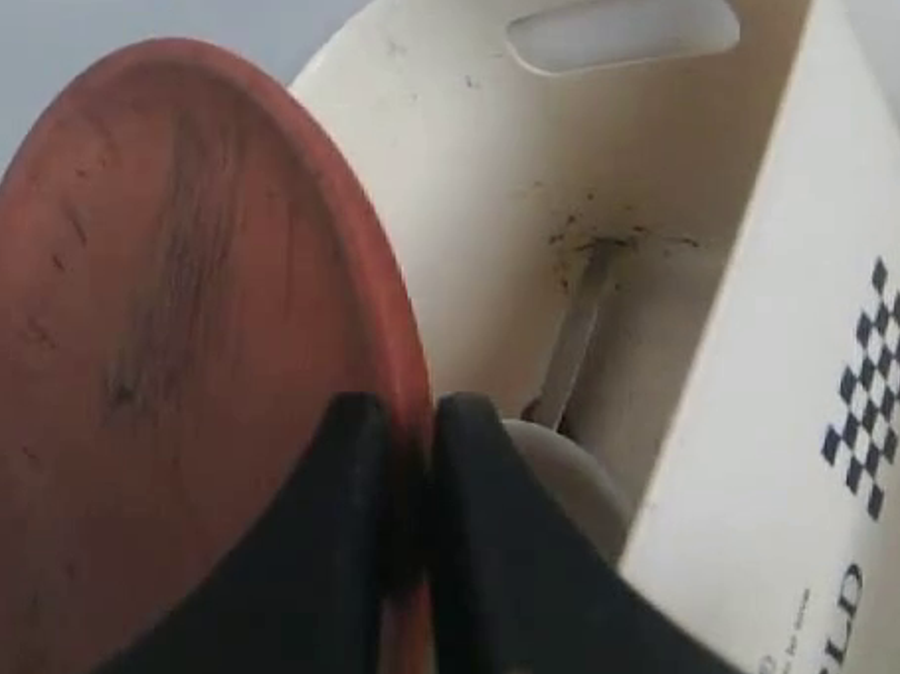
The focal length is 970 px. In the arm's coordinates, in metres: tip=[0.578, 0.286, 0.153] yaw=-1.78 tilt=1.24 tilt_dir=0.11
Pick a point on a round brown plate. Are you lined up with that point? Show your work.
Round brown plate: pixel (161, 370)
Where the gripper would land if lowered vertically: (723, 643)
Error right in the image ≈ -0.046 m
Error up in the image ≈ 0.030 m
Image right, in the arm's axes = (cos(yaw), sin(yaw)) = (cos(-1.78), sin(-1.78)) = (-0.208, -0.978)
Image up, in the arm's axes = (-sin(yaw), cos(yaw)) = (0.978, -0.208)
Move = error right · image right + error up · image up = -0.046 · (-0.208, -0.978) + 0.030 · (0.978, -0.208) = (0.039, 0.039) m
New position = tip + move = (0.578, 0.286) + (0.039, 0.039) = (0.617, 0.325) m
Length of the move = √(0.039² + 0.039²) = 0.055 m
Lined up (within 0.02 m)? 0.055 ≥ 0.02, so no
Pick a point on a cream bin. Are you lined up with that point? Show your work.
Cream bin: pixel (804, 354)
Where the gripper would land if lowered vertically: (723, 643)
Error right in the image ≈ 0.027 m
Error up in the image ≈ 0.046 m
Image right, in the arm's axes = (cos(yaw), sin(yaw)) = (cos(-1.78), sin(-1.78)) = (-0.208, -0.978)
Image up, in the arm's axes = (-sin(yaw), cos(yaw)) = (0.978, -0.208)
Move = error right · image right + error up · image up = 0.027 · (-0.208, -0.978) + 0.046 · (0.978, -0.208) = (0.039, -0.036) m
New position = tip + move = (0.578, 0.286) + (0.039, -0.036) = (0.617, 0.250) m
Length of the move = √(0.039² + (-0.036)²) = 0.053 m
Lined up (within 0.02 m)? 0.053 ≥ 0.02, so no
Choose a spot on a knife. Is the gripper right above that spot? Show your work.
Knife: pixel (570, 333)
Where the gripper would land if lowered vertically: (723, 643)
Error right in the image ≈ -0.079 m
Error up in the image ≈ 0.155 m
Image right, in the arm's axes = (cos(yaw), sin(yaw)) = (cos(-1.78), sin(-1.78)) = (-0.208, -0.978)
Image up, in the arm's axes = (-sin(yaw), cos(yaw)) = (0.978, -0.208)
Move = error right · image right + error up · image up = -0.079 · (-0.208, -0.978) + 0.155 · (0.978, -0.208) = (0.168, 0.045) m
New position = tip + move = (0.578, 0.286) + (0.168, 0.045) = (0.746, 0.331) m
Length of the move = √(0.168² + 0.045²) = 0.174 m
Lined up (within 0.02 m)? 0.174 ≥ 0.02, so no
